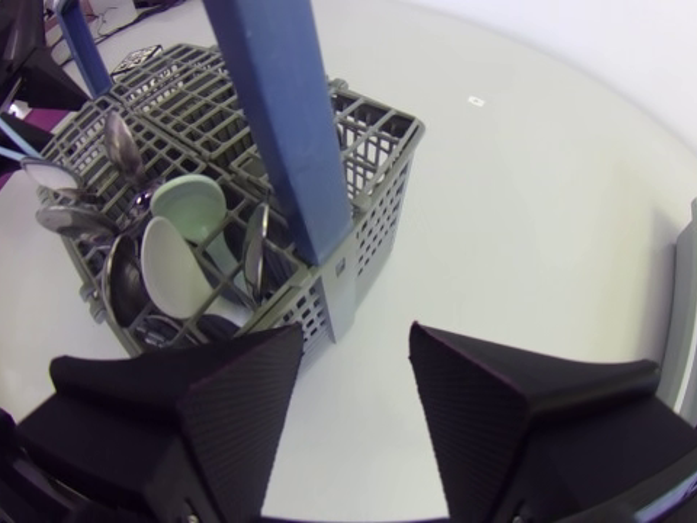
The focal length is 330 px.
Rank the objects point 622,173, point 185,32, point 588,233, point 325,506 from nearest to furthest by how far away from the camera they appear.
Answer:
point 325,506 → point 588,233 → point 622,173 → point 185,32

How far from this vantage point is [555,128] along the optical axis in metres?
0.314

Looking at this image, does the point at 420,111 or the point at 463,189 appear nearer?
the point at 463,189

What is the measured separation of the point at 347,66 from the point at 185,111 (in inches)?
11.20

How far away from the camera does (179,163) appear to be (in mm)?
127

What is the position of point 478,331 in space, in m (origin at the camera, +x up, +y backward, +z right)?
(-0.049, -0.213, 0.089)

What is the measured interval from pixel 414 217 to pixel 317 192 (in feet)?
0.605

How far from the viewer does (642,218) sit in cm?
25.4

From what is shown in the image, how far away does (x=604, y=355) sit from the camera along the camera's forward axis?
19.6 centimetres

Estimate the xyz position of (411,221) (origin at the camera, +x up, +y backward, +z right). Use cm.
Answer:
(3.1, -25.5, 4.9)

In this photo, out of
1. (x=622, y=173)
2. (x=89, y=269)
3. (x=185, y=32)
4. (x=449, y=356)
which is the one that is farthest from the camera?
(x=185, y=32)

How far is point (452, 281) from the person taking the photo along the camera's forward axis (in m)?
0.231

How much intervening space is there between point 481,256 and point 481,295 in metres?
0.033

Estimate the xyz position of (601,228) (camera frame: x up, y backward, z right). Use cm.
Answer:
(2.8, -24.9, 24.4)

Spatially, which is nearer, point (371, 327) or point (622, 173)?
point (371, 327)

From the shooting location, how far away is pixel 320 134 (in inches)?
2.76

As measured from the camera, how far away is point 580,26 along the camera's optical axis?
0.341 m

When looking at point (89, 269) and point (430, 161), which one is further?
point (430, 161)

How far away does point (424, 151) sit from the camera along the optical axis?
0.290m

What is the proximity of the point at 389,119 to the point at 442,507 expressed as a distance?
0.731ft

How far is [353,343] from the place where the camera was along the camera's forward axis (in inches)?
8.36

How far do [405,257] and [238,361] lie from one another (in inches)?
7.36

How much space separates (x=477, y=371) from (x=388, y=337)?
15.2 cm
